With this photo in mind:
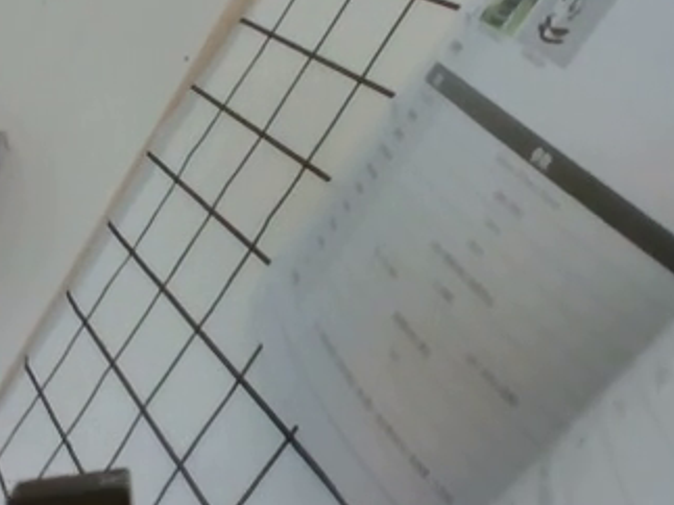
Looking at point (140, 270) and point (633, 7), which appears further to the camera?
point (140, 270)

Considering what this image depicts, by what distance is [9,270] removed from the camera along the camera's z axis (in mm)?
737

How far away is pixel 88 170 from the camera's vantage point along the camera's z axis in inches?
27.87

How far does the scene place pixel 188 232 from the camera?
581 mm

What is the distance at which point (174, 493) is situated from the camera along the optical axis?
1.601ft

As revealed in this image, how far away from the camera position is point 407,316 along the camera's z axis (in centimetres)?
38.6

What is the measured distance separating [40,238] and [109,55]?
121 mm

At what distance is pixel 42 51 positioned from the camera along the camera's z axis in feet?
2.84

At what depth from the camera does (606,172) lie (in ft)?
1.12

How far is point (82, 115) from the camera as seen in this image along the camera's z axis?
2.465 ft

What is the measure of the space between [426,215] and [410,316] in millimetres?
37

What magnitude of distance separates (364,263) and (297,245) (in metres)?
0.07

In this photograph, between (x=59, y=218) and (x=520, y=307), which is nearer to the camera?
(x=520, y=307)

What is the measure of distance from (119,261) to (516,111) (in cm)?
29.1

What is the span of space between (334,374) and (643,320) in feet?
0.43

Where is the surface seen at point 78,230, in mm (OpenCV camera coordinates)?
(-138, -12, 681)

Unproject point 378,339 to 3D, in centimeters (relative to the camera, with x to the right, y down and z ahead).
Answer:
(1.3, 2.7, 39.7)

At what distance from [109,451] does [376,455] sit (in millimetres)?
200

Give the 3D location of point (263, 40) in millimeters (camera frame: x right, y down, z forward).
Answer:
(-35, -100, 606)

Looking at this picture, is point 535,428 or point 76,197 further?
point 76,197

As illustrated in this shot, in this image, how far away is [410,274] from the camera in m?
0.40
